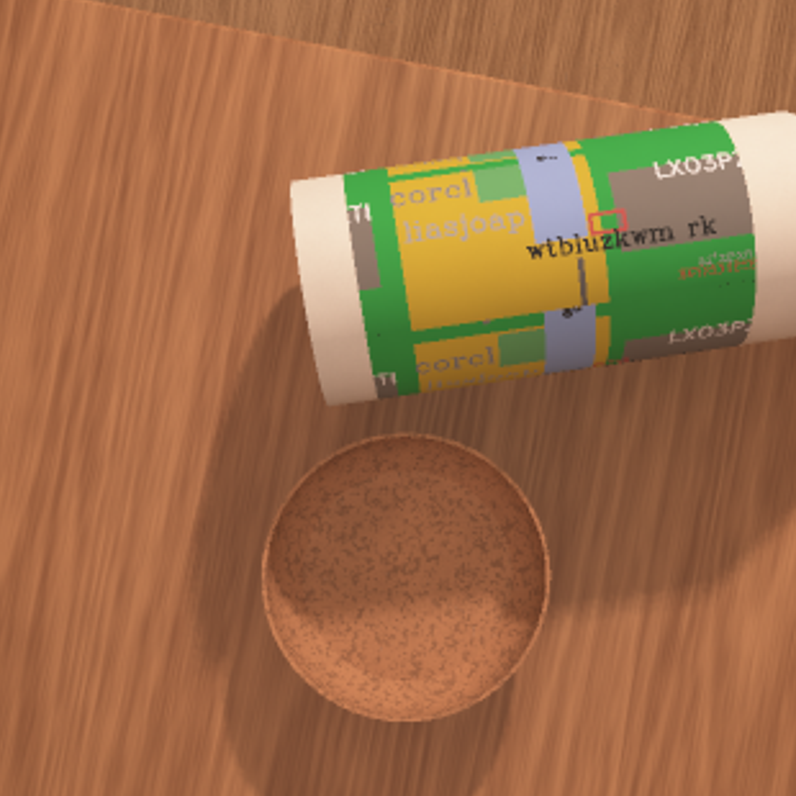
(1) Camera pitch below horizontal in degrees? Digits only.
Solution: 83
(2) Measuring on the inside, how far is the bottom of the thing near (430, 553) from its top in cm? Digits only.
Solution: 1.9
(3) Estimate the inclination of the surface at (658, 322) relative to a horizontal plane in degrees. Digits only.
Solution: 53
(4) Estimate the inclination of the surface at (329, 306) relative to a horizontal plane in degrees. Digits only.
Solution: 19
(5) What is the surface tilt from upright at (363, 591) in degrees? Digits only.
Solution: 90
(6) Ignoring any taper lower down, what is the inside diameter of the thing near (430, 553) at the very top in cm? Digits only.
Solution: 8.4
